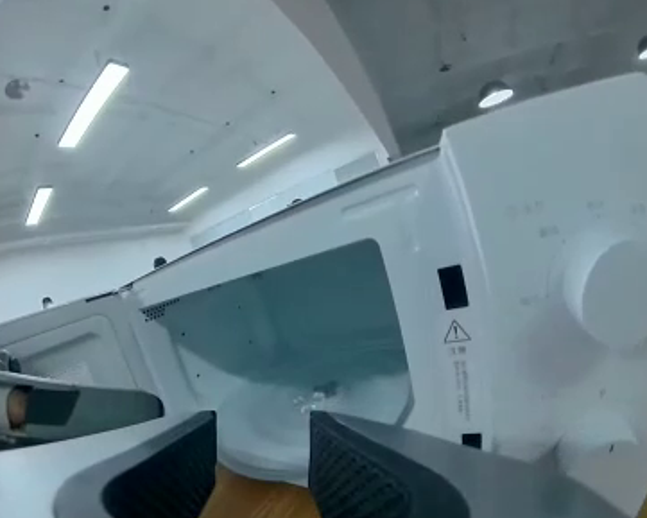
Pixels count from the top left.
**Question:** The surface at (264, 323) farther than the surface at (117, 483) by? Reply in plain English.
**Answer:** Along the depth axis, the surface at (264, 323) lies beyond the surface at (117, 483) by 0.435 m.

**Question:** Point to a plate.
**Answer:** (294, 407)

